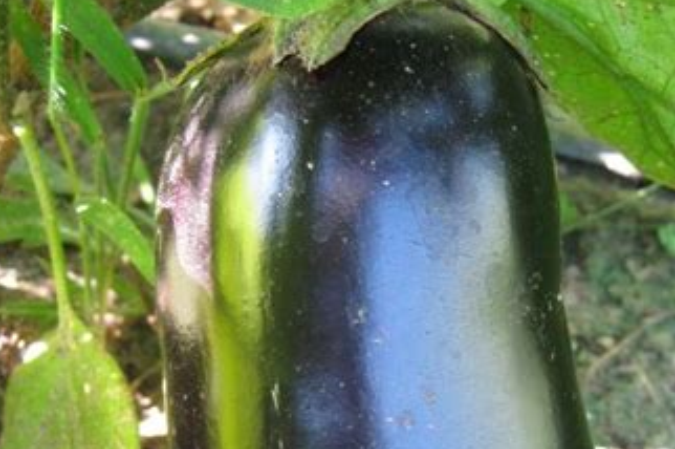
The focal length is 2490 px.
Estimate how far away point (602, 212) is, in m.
0.646
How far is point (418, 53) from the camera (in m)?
0.471
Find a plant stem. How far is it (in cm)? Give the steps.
Location: (49, 223)
Edge pixels: (26, 122), (70, 328)
Apparent size = √((70 - 26)² + (328 - 122)²) = 211 px
Actual size ≈ 4.5 cm
Distance from the camera = focal length · actual size / apparent size = 2490 · 4.5 / 211 = 53.1 cm
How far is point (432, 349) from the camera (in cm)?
46.8
